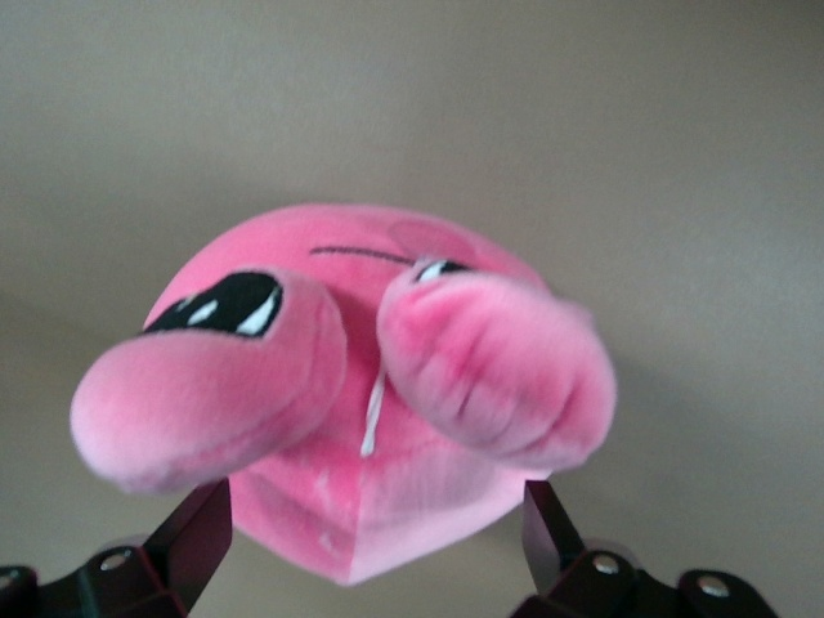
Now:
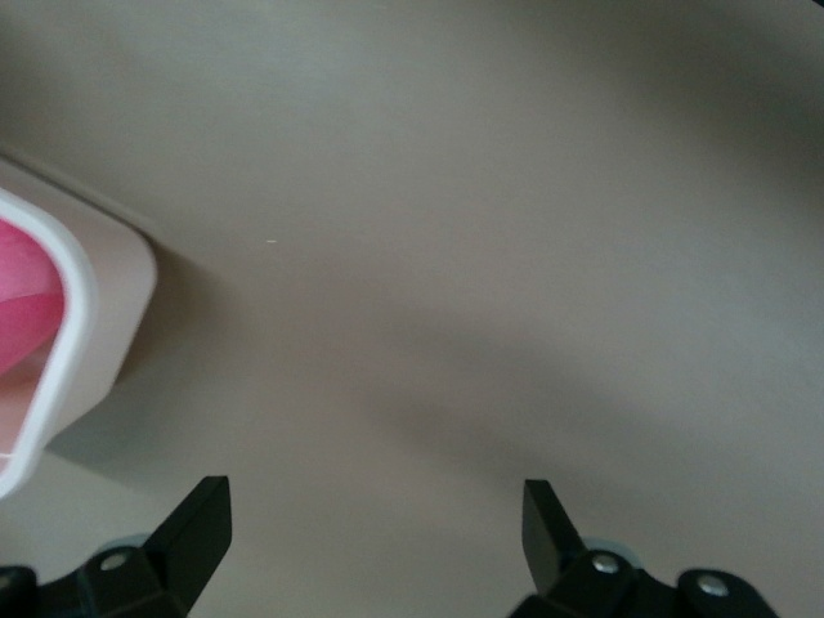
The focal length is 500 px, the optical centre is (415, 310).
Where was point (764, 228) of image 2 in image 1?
[769, 79]
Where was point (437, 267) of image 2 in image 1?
[221, 214]
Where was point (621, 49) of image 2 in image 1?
out of view
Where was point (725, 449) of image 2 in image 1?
[753, 477]
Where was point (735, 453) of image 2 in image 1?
[772, 483]
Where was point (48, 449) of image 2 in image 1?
out of view
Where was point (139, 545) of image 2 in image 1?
on the gripper
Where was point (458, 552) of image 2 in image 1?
out of view
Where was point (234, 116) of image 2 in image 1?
out of view
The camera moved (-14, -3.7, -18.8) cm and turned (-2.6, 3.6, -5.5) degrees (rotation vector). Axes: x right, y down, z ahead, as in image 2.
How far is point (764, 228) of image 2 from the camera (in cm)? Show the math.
Match in image 1: (769, 79)
Lens distortion: small
Corrected for the turn = (769, 79) rotated by (2.6, -3.6, 5.5) degrees = (751, 95)
Parallax in y = 95 - 228 = -133 px
Pixels from centre = 95 - 310 = -215 px
Depth = (focal length * move down - pixels from centre * move ahead) / parallax = (500 * (-3.7) - (-215) * (-18.8)) / (-133) = (-1850 - 4042) / (-133) = -5892 / (-133) = 44.3 cm
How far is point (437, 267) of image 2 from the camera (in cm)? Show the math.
Match in image 1: (221, 214)
Lens distortion: small
Corrected for the turn = (221, 214) rotated by (2.6, -3.6, 5.5) degrees = (193, 167)
Parallax in x = 193 - 437 = -244 px
Pixels from centre = 193 - 415 = -222 px
Depth = (focal length * move right - pixels from centre * move ahead) / parallax = (500 * (-14) - (-222) * (-18.8)) / (-244) = (-7000 - 4173.6) / (-244) = -11173.6 / (-244) = 45.8 cm
